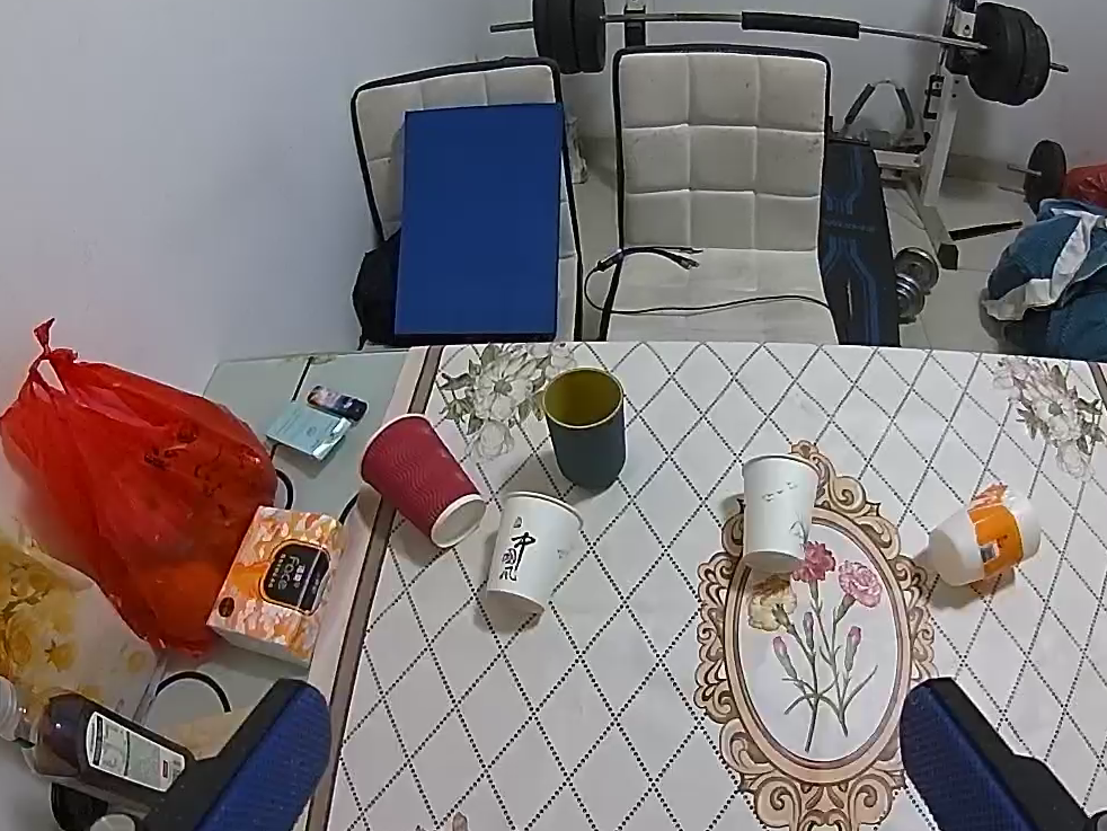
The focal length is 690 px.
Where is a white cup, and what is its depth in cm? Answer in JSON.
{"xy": [776, 510], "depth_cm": 57.4}
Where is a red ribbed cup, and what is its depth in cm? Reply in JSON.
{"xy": [421, 478], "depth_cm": 61.0}
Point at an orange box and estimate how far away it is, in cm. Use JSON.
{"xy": [280, 580], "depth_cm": 56.7}
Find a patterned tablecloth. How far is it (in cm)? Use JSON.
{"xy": [610, 786], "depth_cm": 50.4}
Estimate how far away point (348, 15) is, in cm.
101.7
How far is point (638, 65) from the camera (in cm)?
109.2
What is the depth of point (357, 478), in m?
0.699
